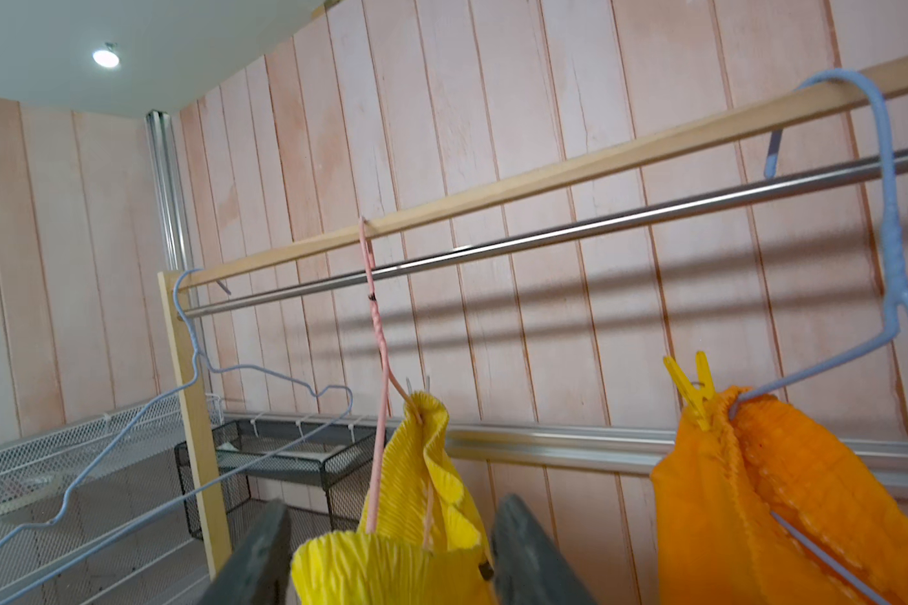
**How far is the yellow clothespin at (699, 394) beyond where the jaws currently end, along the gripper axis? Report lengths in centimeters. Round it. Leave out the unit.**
19

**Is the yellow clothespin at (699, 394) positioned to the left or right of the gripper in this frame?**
right

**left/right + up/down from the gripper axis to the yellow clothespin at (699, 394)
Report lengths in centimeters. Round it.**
right by 23; down by 13

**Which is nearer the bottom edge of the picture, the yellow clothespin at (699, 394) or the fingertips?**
the fingertips

